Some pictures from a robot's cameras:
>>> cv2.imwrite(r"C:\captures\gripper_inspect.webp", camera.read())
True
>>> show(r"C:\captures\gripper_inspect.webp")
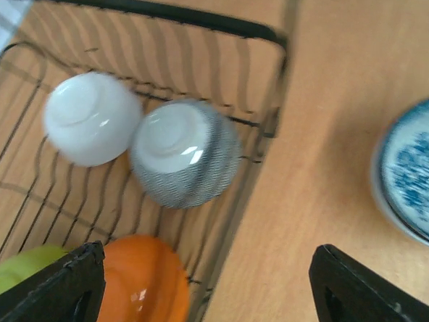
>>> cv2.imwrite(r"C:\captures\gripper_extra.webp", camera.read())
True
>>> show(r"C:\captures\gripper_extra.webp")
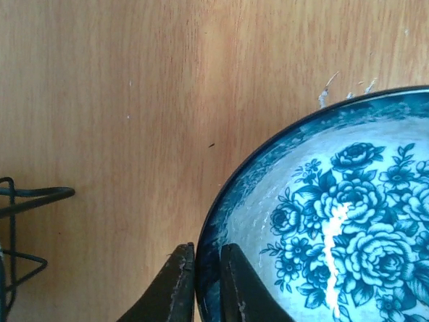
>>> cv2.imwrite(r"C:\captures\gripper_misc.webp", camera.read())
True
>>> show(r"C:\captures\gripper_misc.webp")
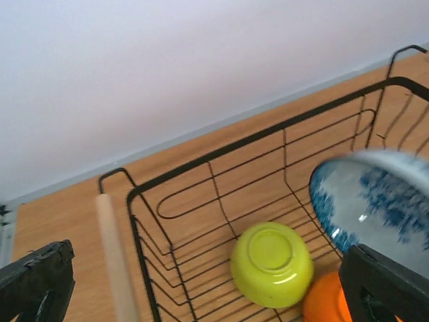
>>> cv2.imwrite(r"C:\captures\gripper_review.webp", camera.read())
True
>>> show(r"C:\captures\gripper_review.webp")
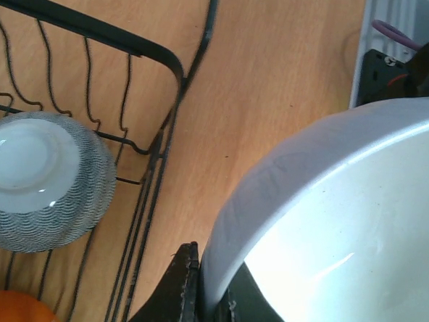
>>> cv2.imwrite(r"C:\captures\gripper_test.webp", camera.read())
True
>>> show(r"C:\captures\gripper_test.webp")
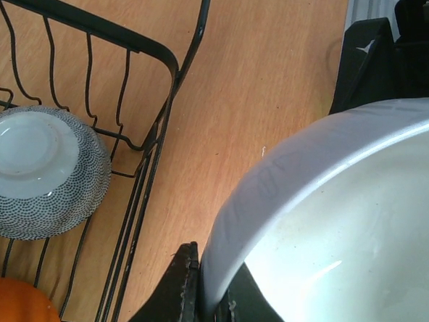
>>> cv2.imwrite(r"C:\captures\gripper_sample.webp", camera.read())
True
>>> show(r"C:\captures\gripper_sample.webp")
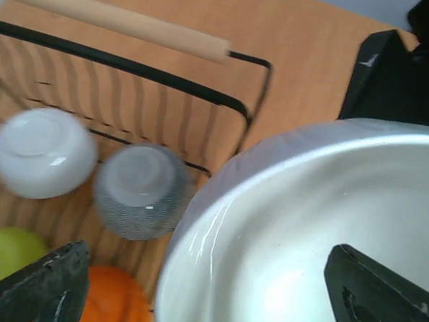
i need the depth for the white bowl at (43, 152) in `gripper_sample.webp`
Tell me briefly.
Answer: That's 0.290 m.
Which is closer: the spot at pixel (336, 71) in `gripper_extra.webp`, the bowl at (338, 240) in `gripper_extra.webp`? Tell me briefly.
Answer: The closer one is the bowl at (338, 240) in `gripper_extra.webp`.
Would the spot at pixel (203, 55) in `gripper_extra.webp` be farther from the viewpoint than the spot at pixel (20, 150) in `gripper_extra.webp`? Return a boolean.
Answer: False
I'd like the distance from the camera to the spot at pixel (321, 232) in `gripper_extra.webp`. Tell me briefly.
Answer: That's 0.118 m.
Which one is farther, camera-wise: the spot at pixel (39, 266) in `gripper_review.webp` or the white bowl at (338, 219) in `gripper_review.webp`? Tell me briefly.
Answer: My answer is the spot at pixel (39, 266) in `gripper_review.webp`.
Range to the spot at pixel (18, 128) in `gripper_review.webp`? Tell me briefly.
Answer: Depth: 0.188 m.
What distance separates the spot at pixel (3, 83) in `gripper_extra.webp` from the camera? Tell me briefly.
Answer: 0.182 m.
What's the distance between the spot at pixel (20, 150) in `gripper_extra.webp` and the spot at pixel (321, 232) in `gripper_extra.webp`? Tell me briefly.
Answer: Roughly 0.190 m in a straight line.
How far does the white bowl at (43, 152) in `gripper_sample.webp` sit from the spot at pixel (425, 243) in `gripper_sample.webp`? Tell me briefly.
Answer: Close to 0.319 m.
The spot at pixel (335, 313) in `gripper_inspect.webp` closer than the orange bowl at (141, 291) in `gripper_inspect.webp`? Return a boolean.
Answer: True
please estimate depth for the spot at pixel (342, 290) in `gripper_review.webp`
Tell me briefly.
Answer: About 0.122 m.
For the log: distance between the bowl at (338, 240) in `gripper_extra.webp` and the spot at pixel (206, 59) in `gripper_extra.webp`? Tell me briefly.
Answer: It's about 0.111 m.
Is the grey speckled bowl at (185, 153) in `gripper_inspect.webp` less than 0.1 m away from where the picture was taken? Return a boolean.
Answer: False
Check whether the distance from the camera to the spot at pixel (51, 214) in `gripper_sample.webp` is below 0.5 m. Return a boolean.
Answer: True
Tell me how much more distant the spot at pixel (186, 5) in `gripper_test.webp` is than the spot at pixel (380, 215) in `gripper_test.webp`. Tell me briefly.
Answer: Around 0.266 m, I think.
